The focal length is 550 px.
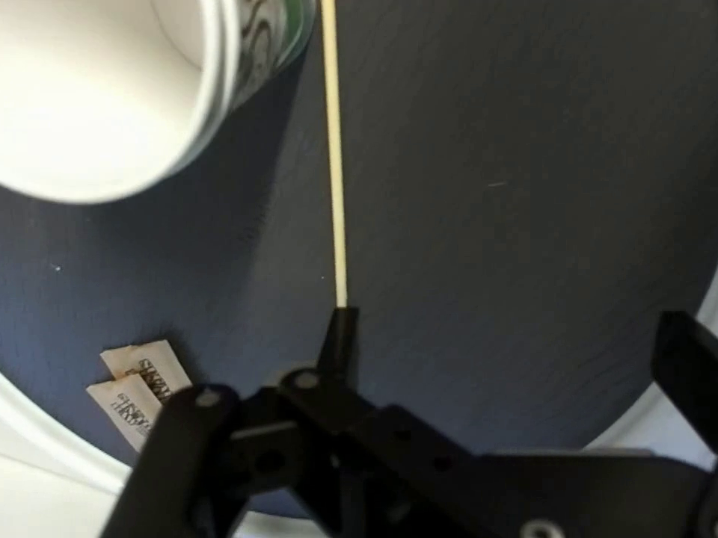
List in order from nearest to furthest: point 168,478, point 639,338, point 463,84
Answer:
point 168,478
point 463,84
point 639,338

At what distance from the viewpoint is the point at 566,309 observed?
10.20 inches

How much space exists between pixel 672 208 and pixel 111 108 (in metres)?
0.218

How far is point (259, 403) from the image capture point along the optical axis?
117 millimetres

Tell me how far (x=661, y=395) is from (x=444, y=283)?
0.124 m

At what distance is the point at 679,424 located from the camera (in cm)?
27.6

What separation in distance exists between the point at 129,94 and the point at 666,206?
8.36 inches

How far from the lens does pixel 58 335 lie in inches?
13.10

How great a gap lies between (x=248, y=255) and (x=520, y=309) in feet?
0.456

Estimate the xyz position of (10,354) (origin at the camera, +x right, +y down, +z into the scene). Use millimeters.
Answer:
(-207, 51, 345)

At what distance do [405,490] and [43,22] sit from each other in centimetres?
16.6

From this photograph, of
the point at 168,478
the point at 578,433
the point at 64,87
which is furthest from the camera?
the point at 578,433

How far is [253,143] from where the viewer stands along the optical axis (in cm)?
25.6

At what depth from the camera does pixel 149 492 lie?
0.086 metres

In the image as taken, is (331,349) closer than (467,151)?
Yes

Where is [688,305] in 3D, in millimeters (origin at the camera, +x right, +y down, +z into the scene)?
(154, 17, 245)

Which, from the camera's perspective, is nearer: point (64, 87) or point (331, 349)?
point (331, 349)

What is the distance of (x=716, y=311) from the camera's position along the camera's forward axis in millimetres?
241

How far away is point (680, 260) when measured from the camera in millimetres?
237

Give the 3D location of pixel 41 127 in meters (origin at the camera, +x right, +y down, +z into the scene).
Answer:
(-0.086, -0.038, 0.156)

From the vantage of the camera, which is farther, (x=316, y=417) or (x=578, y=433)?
(x=578, y=433)

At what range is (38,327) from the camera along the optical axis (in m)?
0.333
